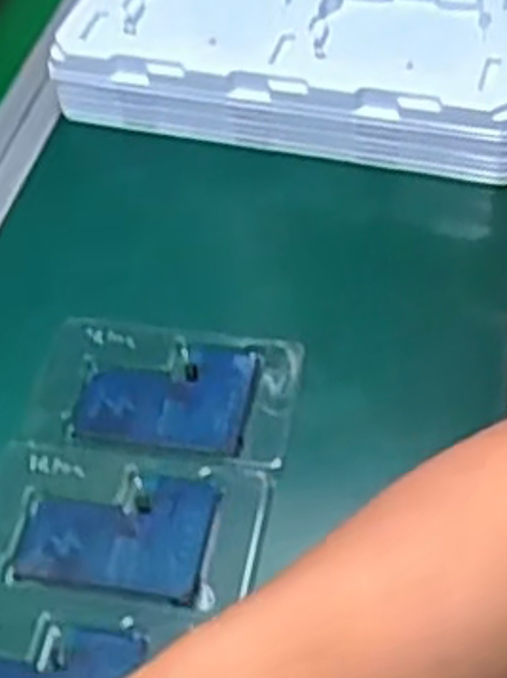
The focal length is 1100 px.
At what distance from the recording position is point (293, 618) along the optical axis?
1.187ft

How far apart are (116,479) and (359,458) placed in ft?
0.37

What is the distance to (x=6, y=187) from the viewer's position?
2.141 ft

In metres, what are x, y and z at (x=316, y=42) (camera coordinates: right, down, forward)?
(0.036, -0.172, 0.634)

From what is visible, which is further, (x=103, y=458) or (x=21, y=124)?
(x=21, y=124)

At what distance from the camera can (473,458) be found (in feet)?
1.39

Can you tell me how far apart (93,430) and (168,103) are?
0.22m

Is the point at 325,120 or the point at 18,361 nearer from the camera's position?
the point at 18,361

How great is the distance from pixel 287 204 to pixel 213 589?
0.24 meters

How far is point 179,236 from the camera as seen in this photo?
0.62 m

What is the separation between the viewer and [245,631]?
355mm

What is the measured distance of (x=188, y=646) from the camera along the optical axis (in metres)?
0.35

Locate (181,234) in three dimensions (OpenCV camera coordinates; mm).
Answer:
(-41, -59, 623)

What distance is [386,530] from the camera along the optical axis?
39.8cm

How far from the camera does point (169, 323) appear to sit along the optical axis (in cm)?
56.3

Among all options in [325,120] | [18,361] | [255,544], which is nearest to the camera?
[255,544]

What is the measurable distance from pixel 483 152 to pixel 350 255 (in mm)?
93

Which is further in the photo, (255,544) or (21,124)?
(21,124)

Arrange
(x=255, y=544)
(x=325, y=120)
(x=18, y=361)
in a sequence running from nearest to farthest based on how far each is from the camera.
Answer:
(x=255, y=544) < (x=18, y=361) < (x=325, y=120)

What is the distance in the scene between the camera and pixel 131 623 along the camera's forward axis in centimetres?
46.4

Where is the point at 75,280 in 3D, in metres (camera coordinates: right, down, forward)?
(-0.097, -0.032, 0.597)

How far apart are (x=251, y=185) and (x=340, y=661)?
0.35 meters

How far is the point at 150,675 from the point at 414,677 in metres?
0.09
